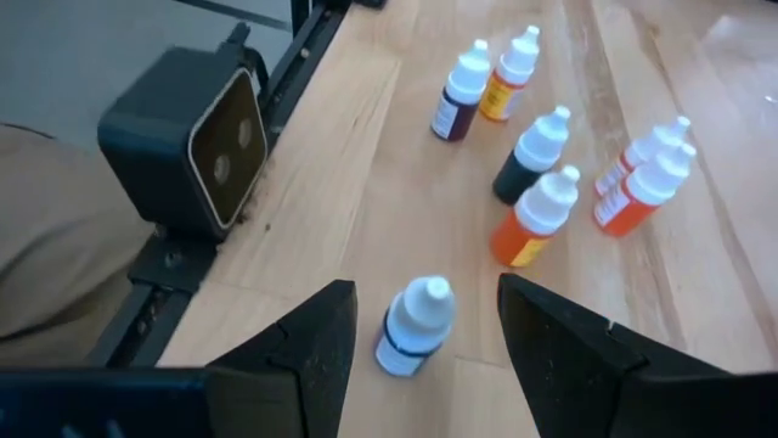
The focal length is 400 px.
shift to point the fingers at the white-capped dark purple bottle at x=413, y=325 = 0.4 cm to the left, then 0.7 cm down
